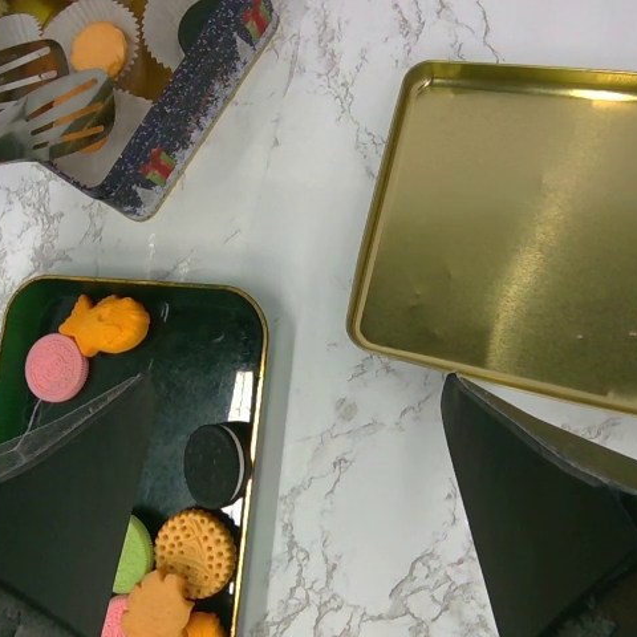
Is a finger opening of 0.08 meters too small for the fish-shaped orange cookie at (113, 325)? No.
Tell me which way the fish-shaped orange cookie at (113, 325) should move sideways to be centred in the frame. right
